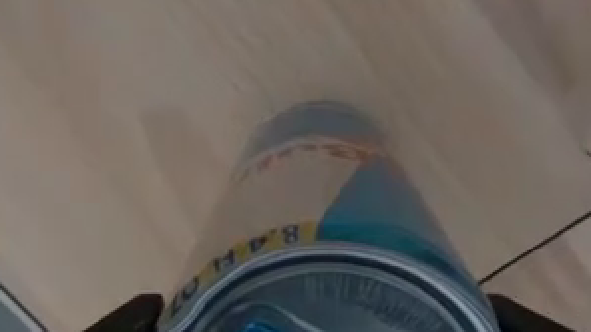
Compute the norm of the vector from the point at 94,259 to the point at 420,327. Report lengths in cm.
About 16.8 centimetres apart.
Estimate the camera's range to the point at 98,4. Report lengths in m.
About 0.204 metres.
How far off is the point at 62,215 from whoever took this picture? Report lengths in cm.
Approximately 22.6 centimetres.
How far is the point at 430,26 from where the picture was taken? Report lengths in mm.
Roughly 198 millimetres from the viewpoint.
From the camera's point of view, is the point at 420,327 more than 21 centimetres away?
no
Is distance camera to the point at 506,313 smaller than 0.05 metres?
no
